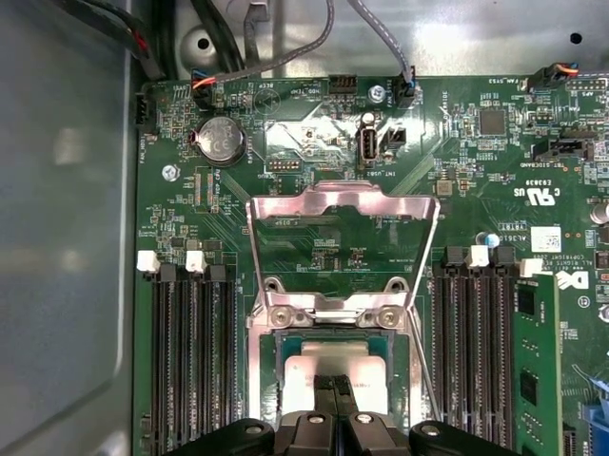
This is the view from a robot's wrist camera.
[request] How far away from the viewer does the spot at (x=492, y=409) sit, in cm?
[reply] 16.0 centimetres
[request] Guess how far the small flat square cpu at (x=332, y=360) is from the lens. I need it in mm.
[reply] 159 millimetres
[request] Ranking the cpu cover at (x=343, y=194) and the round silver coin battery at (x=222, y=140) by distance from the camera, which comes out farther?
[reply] the round silver coin battery
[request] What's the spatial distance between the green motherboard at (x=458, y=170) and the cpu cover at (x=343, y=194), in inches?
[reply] 3.2 inches
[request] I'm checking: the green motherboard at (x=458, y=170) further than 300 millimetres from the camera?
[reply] no
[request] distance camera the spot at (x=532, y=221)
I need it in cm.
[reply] 16.7 centimetres
